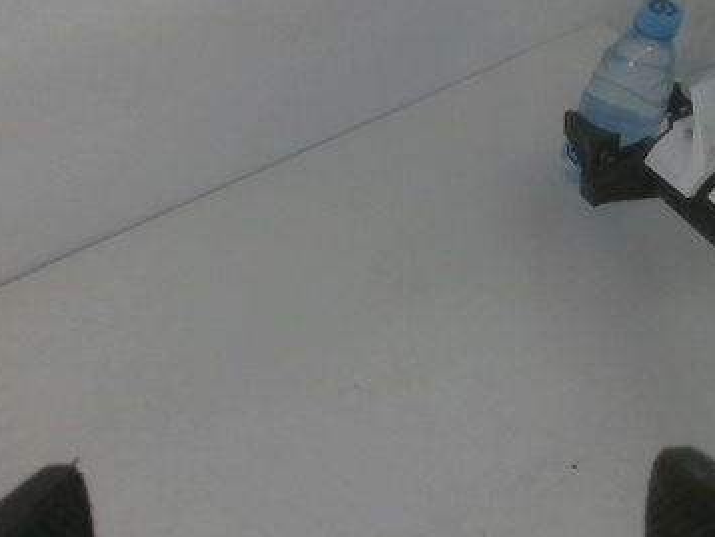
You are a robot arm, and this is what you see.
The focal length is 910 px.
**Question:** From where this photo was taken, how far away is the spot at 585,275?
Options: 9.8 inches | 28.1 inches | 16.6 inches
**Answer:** 28.1 inches

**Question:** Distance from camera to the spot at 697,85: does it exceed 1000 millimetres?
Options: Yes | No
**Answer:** No

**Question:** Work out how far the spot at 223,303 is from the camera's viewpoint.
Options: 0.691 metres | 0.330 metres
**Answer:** 0.691 metres

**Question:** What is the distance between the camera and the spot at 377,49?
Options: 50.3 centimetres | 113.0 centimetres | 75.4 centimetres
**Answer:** 75.4 centimetres

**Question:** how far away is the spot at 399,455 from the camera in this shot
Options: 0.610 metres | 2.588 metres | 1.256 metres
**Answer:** 0.610 metres

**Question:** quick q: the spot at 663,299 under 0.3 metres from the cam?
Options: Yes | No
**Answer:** No

